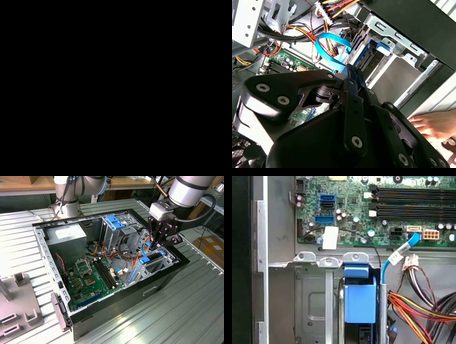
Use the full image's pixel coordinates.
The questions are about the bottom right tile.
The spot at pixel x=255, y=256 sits 0.171 m from the camera.
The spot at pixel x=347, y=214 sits 0.317 m from the camera.
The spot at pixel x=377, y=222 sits 0.314 m from the camera.
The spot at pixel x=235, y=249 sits 0.166 m from the camera.
